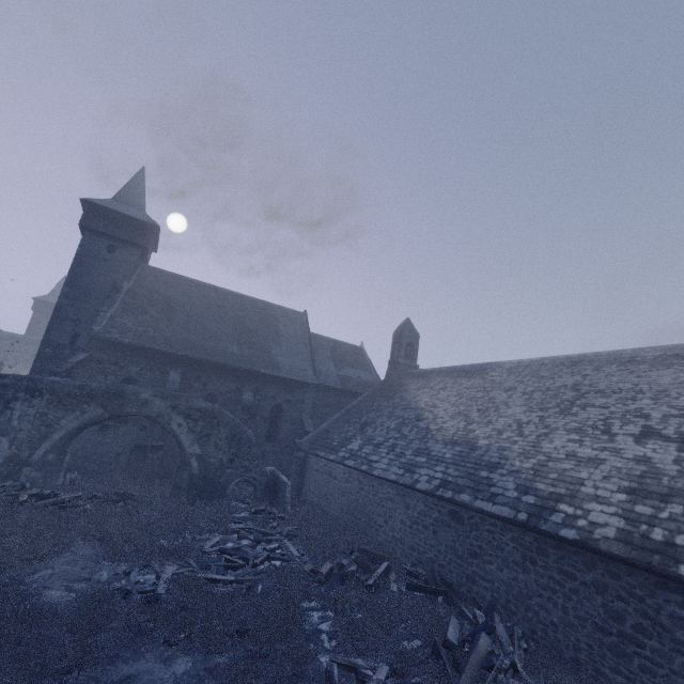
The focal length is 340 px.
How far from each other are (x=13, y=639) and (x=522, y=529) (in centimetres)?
1052

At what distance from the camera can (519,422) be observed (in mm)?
12445

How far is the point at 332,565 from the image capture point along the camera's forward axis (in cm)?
1047

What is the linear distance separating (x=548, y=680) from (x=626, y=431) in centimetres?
650

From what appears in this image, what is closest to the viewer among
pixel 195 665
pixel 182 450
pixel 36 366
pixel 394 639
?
pixel 195 665

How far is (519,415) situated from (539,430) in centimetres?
137

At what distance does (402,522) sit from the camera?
12477 millimetres

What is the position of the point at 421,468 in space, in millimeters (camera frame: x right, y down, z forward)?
(3012, 4791, 12938)

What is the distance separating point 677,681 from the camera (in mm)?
5945

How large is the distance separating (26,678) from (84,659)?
70 cm

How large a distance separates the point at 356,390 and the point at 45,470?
17745 mm

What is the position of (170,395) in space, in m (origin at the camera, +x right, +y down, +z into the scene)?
(-7.93, 2.50, 15.81)

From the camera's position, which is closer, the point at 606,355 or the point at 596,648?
the point at 596,648

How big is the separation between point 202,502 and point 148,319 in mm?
11513

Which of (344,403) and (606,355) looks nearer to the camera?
(606,355)

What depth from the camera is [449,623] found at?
8000 mm

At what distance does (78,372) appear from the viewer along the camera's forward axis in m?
17.4

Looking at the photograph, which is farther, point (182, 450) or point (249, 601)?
point (182, 450)

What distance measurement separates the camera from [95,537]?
1041cm

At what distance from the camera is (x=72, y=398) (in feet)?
46.9

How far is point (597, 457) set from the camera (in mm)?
9305

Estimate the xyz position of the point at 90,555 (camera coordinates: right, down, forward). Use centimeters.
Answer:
(-700, 593, 951)

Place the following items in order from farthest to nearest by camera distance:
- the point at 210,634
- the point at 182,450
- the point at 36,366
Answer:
the point at 36,366 > the point at 182,450 > the point at 210,634
